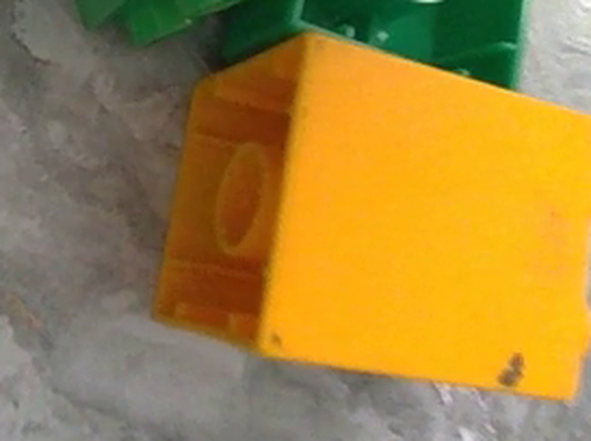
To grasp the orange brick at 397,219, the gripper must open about 0.03 m.
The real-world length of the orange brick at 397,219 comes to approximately 0.05 m.
